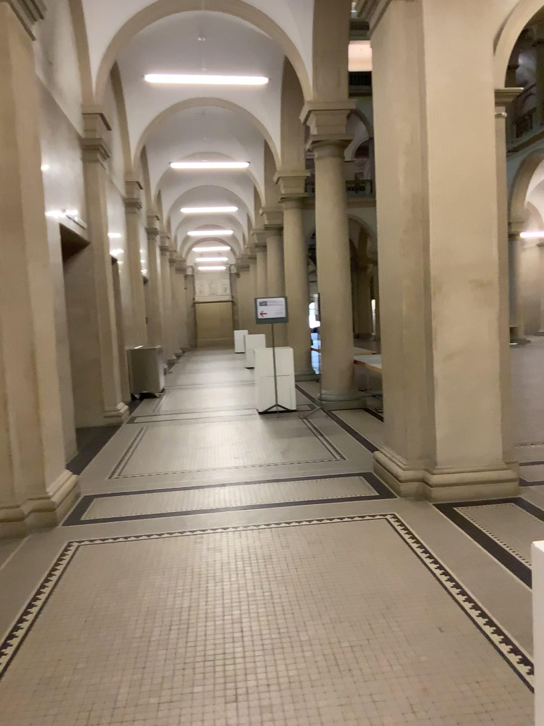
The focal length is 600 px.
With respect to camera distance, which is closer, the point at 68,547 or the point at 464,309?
the point at 68,547

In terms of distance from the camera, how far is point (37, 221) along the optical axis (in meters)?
4.57

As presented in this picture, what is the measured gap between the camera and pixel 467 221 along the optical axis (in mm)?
4656

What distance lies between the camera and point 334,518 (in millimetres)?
4395

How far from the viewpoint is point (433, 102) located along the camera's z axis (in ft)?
15.4

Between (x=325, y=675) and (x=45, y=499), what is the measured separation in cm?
299

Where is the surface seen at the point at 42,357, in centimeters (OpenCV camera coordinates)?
(-179, -3, 467)

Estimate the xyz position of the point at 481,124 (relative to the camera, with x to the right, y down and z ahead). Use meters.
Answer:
(1.59, -1.80, 4.59)

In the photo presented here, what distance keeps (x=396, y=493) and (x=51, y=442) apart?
2805 mm

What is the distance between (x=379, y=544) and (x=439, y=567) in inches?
19.0

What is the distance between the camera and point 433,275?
4711 millimetres

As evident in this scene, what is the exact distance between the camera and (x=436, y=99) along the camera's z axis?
468 centimetres

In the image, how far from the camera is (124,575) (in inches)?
141

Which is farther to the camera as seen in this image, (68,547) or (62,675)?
(68,547)

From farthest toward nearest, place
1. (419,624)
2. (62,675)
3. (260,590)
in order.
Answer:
(260,590) → (419,624) → (62,675)

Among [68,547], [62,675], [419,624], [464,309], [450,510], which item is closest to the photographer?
[62,675]

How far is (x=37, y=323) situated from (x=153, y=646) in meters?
2.75

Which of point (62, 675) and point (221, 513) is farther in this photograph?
point (221, 513)

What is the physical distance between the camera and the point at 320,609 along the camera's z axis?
3066 millimetres

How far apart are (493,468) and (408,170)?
2479 mm

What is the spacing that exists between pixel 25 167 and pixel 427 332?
3.34 meters

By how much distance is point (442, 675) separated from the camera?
2.48m

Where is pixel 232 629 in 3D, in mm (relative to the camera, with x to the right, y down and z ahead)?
(-197, 1298, 2908)
